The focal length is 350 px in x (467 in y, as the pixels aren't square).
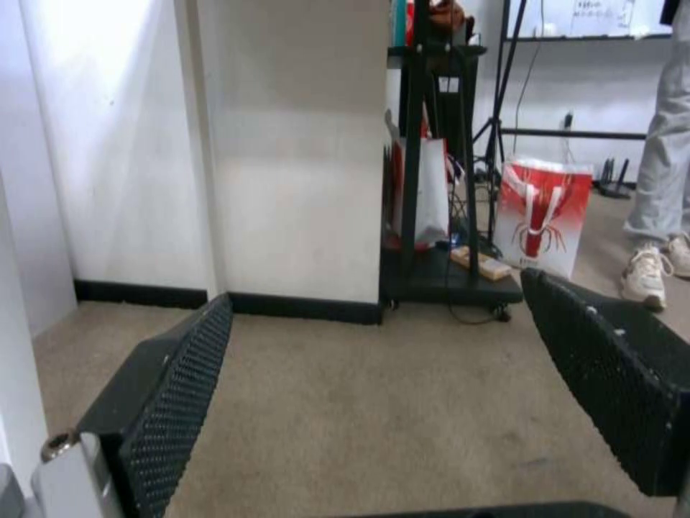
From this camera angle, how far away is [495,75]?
8.213 feet

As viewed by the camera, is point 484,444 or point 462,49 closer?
point 484,444

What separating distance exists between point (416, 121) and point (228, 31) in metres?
0.504

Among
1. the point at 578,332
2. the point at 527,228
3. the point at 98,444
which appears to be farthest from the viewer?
the point at 527,228

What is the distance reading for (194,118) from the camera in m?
0.774

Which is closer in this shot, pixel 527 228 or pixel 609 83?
pixel 527 228

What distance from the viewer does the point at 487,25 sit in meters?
2.435

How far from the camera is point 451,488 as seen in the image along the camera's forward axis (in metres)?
0.574

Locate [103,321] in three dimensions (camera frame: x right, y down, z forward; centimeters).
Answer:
(-66.7, 11.0, 95.8)

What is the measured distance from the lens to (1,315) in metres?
0.391

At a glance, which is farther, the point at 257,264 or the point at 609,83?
the point at 609,83

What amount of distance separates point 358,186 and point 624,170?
272.8cm

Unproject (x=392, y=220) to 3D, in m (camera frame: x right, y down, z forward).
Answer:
(0.165, -0.121, 1.206)

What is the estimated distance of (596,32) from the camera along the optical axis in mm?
2246

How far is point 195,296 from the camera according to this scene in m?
1.012

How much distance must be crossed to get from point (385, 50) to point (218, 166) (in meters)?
0.473

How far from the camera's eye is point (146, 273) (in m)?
1.014

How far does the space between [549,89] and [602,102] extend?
403 millimetres

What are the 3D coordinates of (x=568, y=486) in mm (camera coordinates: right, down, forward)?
(375, 275, 583)

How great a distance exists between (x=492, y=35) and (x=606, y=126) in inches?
42.18

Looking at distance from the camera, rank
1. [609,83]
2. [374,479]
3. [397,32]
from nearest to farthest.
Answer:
[374,479] → [397,32] → [609,83]

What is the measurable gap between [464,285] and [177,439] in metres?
1.012

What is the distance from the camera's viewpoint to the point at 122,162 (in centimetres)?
93.1
